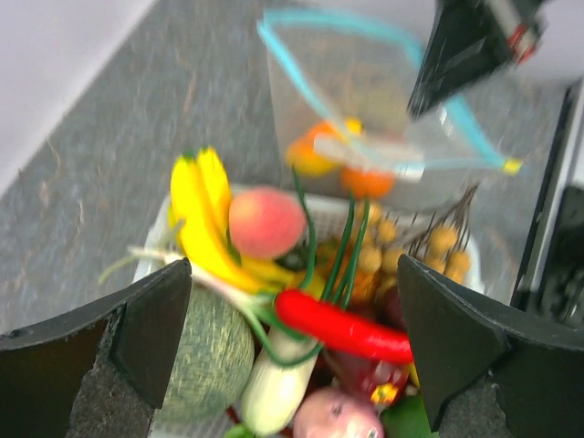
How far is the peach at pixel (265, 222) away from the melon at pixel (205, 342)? I get 11.5 centimeters.
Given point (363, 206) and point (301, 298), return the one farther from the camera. Point (363, 206).
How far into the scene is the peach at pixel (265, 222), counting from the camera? Roughly 33.0 centimeters.
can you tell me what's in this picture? a dark two-fingered gripper is over a basket full of colourful fruit and vegetables, with a clear blue-rimmed container holding some orange and yellow items behind it.
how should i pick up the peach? grip it gently around its sides and lift it straight up.
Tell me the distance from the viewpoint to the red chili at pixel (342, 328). That's 28.0 centimeters.
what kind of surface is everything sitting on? a grey speckled surface
